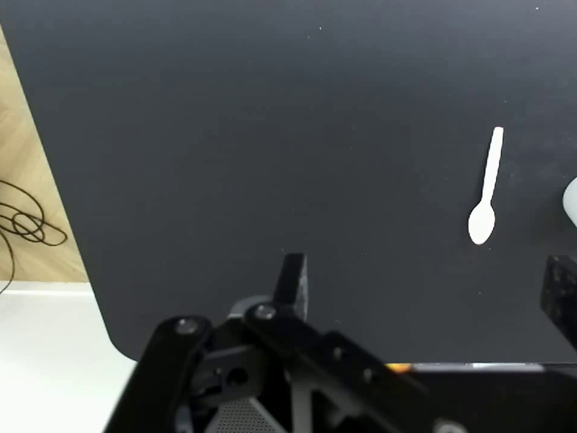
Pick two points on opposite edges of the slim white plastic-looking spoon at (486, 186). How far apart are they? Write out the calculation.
Actual span: about 15.0 cm
Opposite edges: (477, 244), (497, 127)
Span in pixels = sqrt((497 - 477)^2 + (244 - 127)^2) = 119 px
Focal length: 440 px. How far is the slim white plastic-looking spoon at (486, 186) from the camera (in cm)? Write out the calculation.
Depth = focal length * actual span / span in pixels = 440 * 15.0 / 119 = 55.5 cm
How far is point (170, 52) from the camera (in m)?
0.487
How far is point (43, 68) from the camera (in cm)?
50.1
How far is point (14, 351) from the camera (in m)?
1.330
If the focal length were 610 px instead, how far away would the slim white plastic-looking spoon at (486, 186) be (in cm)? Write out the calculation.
Depth = focal length * actual span / span in pixels = 610 * 15.0 / 119 = 76.9 cm
